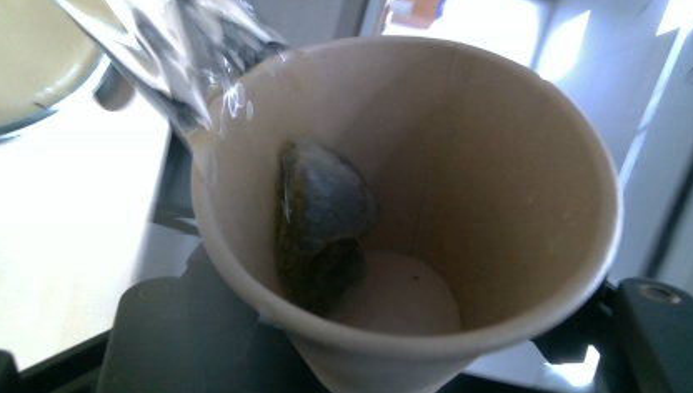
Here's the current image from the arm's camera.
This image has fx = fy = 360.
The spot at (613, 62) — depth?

It's roughly 70.5 in from the lens.

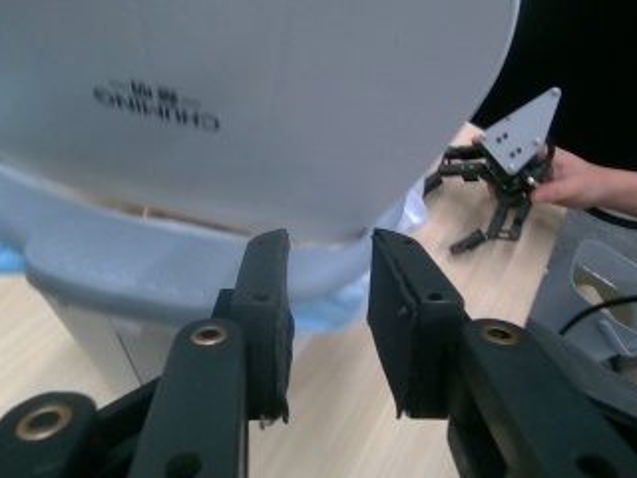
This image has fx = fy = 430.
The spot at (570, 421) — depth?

It's roughly 2.1 in from the lens.

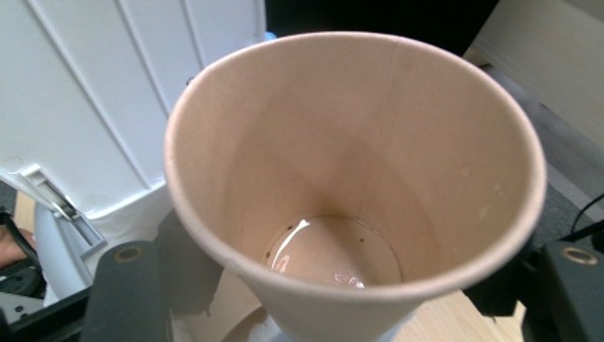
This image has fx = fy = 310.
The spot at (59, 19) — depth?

It's roughly 5.1 in from the lens.

